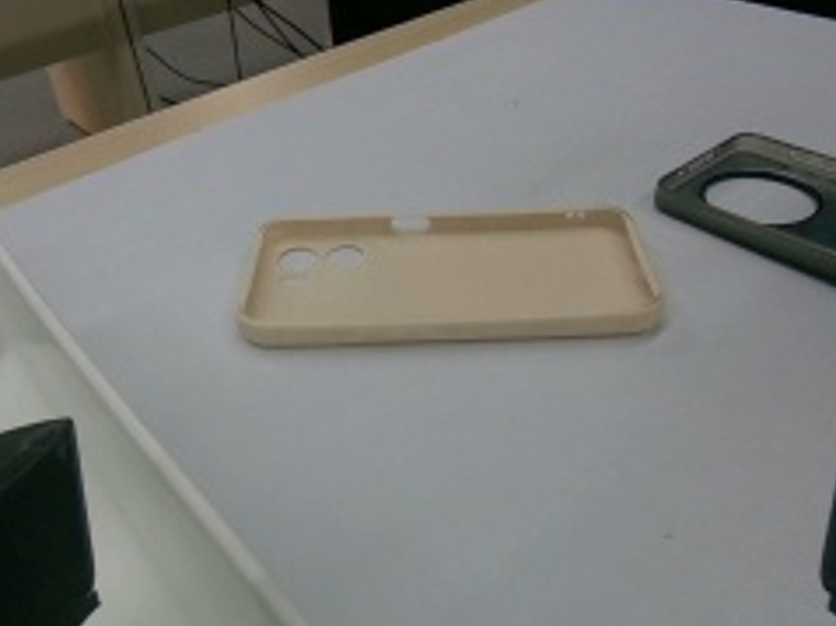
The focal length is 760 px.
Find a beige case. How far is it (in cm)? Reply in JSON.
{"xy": [526, 274], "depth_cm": 32.8}
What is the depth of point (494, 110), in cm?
45.4
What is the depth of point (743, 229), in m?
0.336
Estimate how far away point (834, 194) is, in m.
0.357
